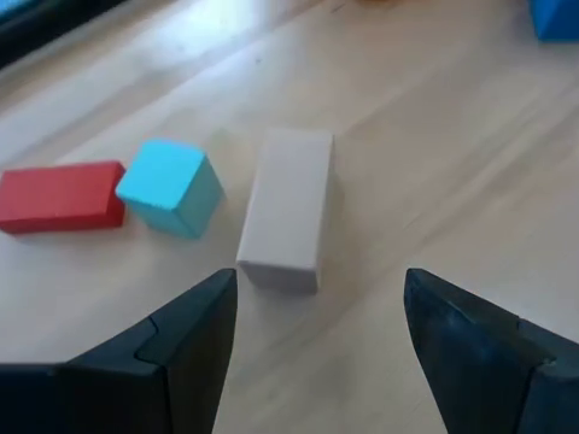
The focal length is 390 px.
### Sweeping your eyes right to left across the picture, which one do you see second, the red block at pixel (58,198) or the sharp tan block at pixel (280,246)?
the red block

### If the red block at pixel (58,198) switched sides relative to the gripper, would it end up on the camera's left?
no

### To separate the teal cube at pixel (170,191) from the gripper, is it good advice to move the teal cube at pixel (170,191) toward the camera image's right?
no

